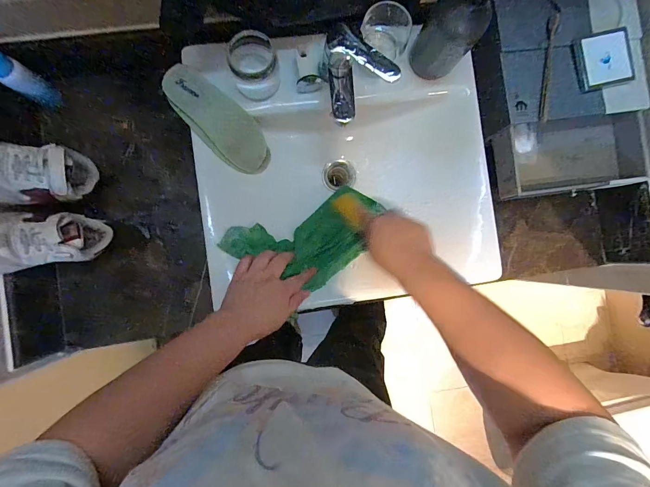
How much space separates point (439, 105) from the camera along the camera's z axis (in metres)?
0.563

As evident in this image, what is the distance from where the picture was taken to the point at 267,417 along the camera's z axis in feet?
0.791

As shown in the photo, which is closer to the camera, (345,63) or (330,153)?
(345,63)

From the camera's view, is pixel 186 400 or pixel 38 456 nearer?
pixel 38 456

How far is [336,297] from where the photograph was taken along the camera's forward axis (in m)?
0.535

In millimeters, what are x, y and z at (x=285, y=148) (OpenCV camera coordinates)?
(-71, -170, 606)

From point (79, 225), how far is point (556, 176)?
0.826 m

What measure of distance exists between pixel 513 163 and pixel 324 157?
12.84 inches

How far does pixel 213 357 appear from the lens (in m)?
0.402

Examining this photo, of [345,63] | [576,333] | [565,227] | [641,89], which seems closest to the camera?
[345,63]

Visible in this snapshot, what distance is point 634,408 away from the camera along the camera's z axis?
1.166 metres

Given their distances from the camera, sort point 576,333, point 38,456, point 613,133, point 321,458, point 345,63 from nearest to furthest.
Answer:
point 321,458
point 38,456
point 345,63
point 613,133
point 576,333

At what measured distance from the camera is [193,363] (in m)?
0.382

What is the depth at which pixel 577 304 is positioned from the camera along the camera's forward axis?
147.9 cm

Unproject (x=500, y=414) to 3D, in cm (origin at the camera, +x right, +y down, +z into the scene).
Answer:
(17.6, 17.2, 33.9)

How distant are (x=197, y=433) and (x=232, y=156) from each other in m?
0.422

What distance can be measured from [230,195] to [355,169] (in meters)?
0.234

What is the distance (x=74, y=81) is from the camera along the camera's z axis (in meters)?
0.601

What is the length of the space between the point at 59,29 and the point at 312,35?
43.7 cm

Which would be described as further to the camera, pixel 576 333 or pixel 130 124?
pixel 576 333

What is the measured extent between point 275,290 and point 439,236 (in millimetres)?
317

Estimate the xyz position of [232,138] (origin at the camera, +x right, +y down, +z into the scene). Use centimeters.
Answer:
(-14.6, -16.6, 53.5)

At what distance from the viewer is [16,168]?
50.9 cm
